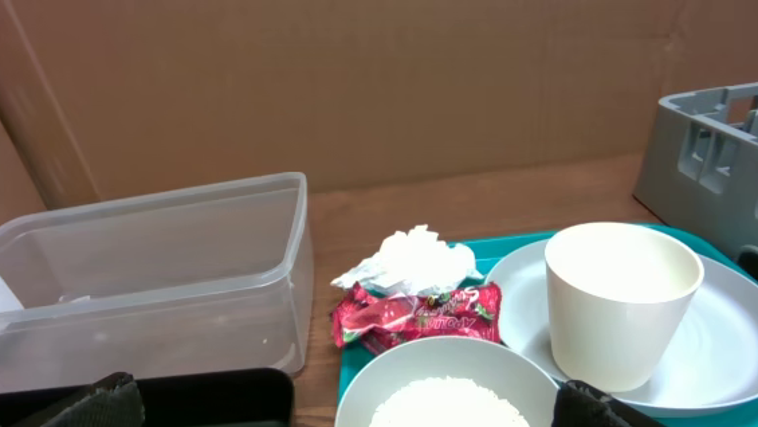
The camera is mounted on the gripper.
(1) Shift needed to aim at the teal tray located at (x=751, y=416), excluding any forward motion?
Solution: Needs 0.225 m to the right and 0.121 m down to point at the teal tray.
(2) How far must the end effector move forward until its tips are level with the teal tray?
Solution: That'd be 0.104 m.
